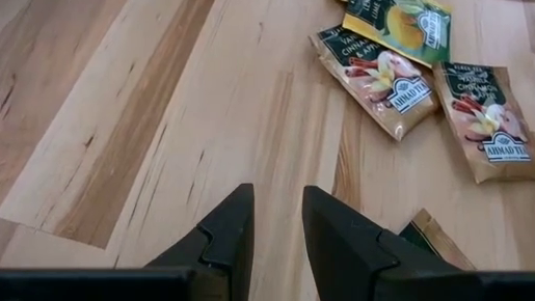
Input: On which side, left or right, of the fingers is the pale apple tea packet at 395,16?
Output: Right, no doubt.
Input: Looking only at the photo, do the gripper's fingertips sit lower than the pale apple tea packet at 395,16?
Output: Yes.
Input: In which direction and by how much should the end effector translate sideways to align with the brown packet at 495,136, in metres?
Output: From here, 0.125 m right.
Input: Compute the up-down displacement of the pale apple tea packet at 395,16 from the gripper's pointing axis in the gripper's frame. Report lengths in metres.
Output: Around 0.059 m up, I think.
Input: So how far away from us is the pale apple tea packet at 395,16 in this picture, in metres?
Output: It's about 0.210 m away.
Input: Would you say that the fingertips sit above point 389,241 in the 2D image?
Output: Yes.
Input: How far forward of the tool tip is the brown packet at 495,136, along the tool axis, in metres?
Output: Estimated 0.081 m.
